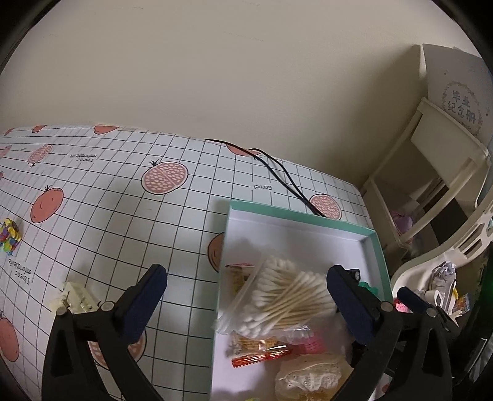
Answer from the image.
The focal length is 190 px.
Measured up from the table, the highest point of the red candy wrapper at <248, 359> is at 2.1 cm.
